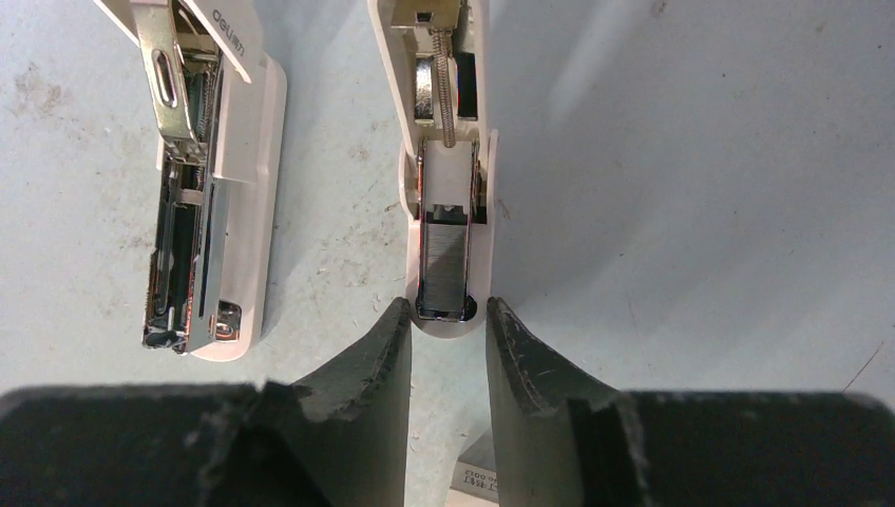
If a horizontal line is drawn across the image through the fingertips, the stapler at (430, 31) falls above it.
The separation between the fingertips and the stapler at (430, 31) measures 0.087 m.
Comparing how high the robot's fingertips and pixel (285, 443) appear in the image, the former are higher.
